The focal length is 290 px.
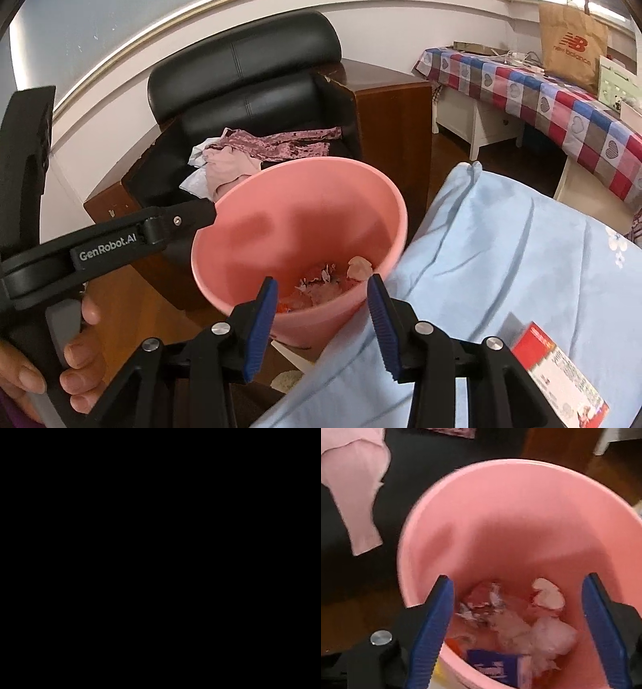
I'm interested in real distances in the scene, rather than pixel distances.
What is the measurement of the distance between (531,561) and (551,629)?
0.299 feet

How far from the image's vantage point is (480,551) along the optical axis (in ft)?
1.139

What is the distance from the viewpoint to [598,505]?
0.929 feet

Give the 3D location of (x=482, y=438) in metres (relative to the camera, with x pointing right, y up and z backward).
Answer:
(-0.001, 0.234, -0.547)

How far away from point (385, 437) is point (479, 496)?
312mm

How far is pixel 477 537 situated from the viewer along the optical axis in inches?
12.76

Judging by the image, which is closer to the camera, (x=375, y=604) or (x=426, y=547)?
(x=426, y=547)

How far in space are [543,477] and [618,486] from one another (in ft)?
3.323

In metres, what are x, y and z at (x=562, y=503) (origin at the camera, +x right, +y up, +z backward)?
(0.087, 0.058, -0.304)

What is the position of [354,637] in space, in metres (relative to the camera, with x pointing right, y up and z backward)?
(-0.305, -0.197, -0.645)

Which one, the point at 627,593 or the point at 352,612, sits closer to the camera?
the point at 627,593

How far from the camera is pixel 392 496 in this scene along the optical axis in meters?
0.450

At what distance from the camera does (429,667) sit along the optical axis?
0.297 ft

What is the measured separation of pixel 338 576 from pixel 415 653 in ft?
1.636

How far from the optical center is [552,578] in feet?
1.250

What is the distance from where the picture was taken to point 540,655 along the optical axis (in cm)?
32.5

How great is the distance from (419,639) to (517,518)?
254 millimetres

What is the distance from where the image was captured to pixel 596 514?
29.1cm

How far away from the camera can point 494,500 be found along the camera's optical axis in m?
0.296

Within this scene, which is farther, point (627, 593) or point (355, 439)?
point (355, 439)

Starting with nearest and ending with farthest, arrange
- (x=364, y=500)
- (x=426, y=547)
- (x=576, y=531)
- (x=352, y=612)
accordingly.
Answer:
(x=426, y=547) → (x=576, y=531) → (x=364, y=500) → (x=352, y=612)

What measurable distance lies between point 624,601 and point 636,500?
0.998m

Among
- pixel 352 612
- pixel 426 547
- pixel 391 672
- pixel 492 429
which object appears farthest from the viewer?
pixel 352 612
